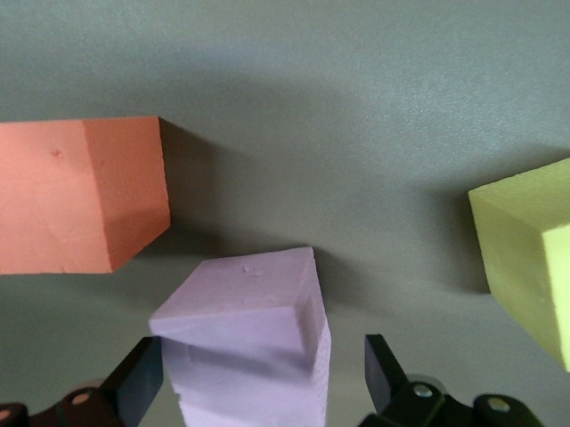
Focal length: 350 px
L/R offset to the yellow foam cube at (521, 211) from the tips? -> Right: 102 millimeters
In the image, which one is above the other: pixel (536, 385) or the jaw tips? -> The jaw tips
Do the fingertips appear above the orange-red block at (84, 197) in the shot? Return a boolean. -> False
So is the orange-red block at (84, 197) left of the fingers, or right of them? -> Left
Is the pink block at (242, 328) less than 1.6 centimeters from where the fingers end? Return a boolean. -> False
